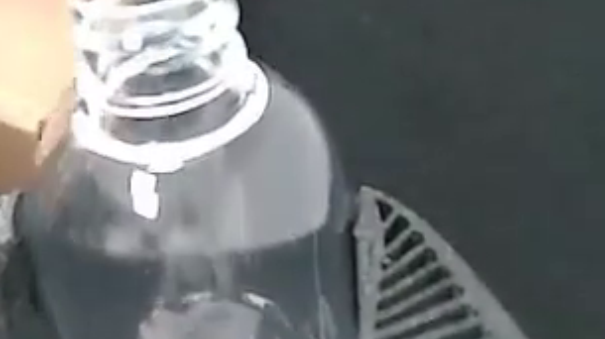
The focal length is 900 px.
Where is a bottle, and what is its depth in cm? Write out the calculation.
Location: (185, 221)
Opposite edges: (31, 253), (350, 241)
Apparent size = sqrt((350 - 31)^2 + (253 - 241)^2) = 319 px
True size ≈ 4.3 cm
Distance from the camera = focal length * true size / apparent size = 900 * 4.3 / 319 = 12.1 cm
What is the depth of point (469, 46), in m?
0.277
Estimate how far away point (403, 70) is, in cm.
27.1
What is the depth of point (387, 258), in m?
0.108
